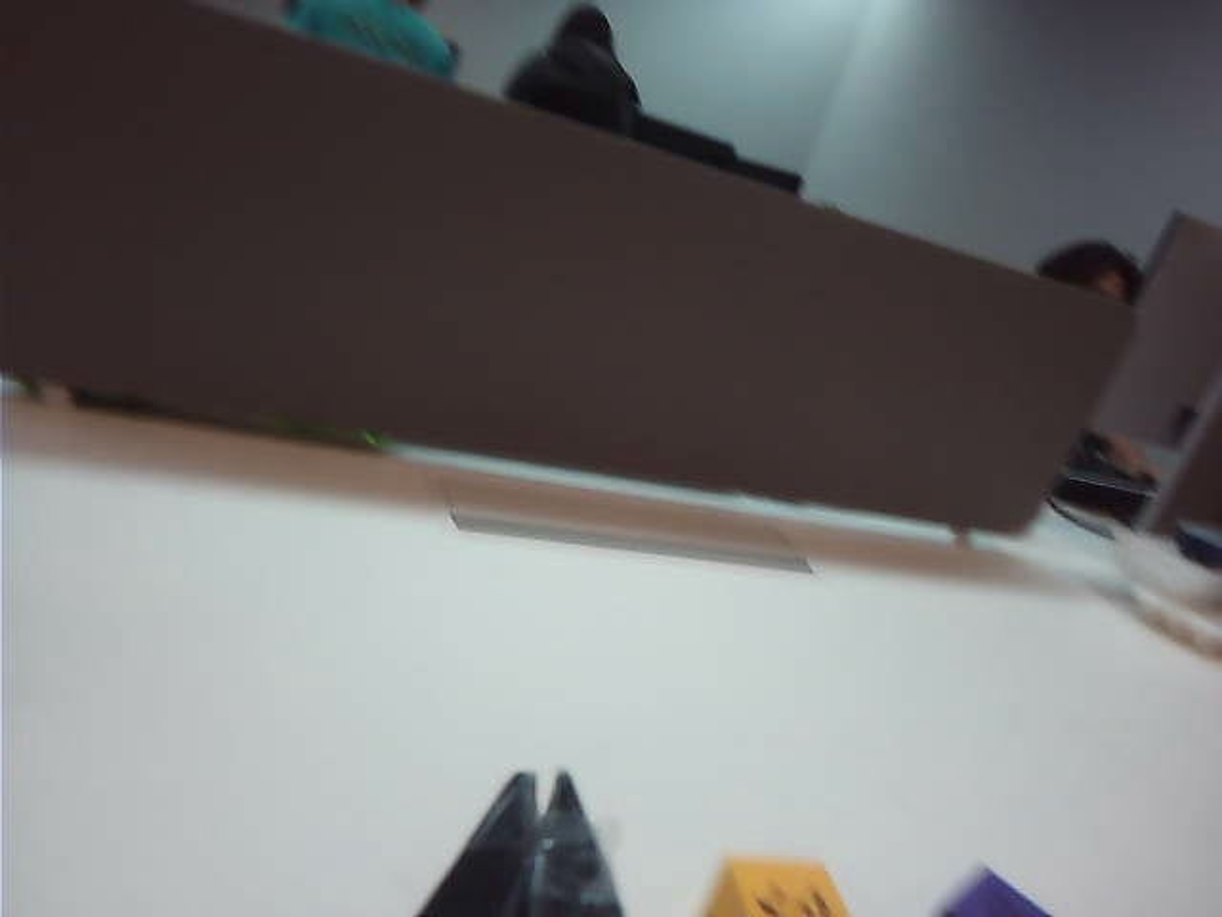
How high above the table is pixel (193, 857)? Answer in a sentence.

Its height is 0.0 inches.

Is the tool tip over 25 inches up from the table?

no

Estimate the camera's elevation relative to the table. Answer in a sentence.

The camera is at 12.5 inches.

